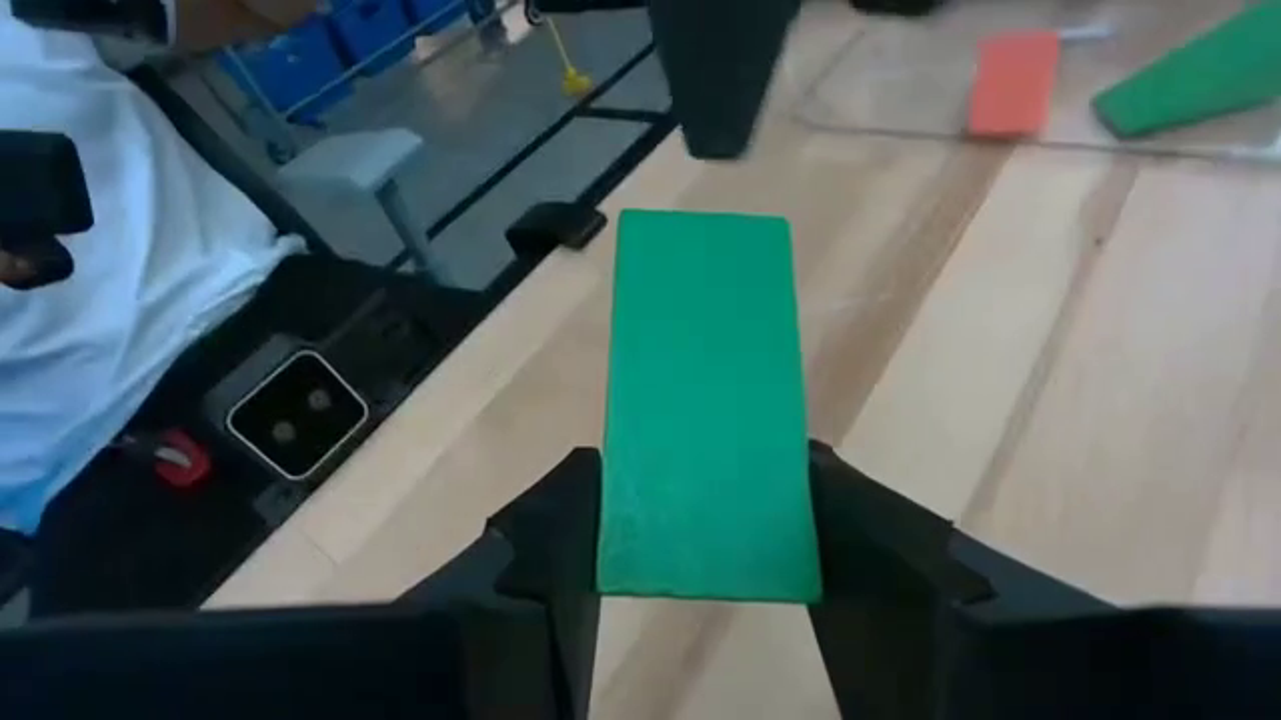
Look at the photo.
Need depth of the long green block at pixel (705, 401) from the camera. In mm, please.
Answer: roughly 97 millimeters
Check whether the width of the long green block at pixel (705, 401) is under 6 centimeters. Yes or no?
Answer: yes
